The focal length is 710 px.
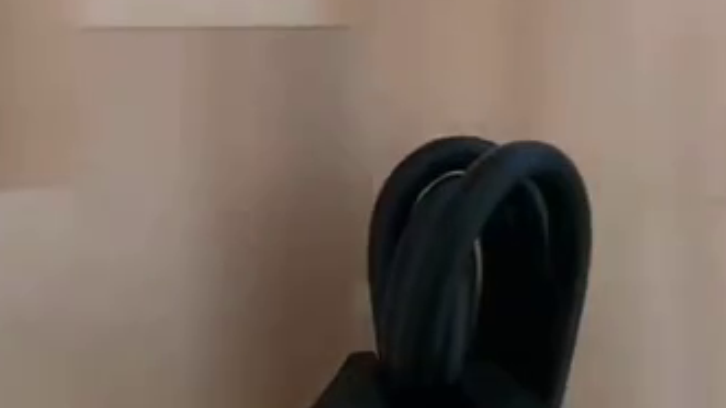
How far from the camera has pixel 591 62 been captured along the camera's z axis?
0.390ft

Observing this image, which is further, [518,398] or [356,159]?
[356,159]

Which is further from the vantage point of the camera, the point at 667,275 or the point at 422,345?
the point at 667,275

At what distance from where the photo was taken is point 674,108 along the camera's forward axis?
119mm

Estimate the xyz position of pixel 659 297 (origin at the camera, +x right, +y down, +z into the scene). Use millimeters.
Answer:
(49, 15, 117)

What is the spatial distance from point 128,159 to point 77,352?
0.032m

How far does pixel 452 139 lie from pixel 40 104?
0.215ft

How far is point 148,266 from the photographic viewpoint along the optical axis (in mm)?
112

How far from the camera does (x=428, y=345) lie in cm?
9.6

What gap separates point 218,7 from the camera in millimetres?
116

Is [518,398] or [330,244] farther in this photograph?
[330,244]

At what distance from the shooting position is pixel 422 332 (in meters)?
0.097

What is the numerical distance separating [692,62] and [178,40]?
8.4 cm

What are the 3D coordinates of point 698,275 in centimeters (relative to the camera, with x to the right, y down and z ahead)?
(5.6, 1.2, 11.7)

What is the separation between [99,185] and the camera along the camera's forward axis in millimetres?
113

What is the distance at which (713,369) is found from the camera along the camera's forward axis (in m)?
0.116

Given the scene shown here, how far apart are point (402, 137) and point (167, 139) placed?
0.038 m

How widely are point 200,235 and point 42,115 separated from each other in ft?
0.103

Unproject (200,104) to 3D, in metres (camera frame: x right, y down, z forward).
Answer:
(-0.026, -0.016, 0.115)

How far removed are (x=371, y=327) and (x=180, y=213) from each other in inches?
1.40

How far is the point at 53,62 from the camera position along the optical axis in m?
0.114
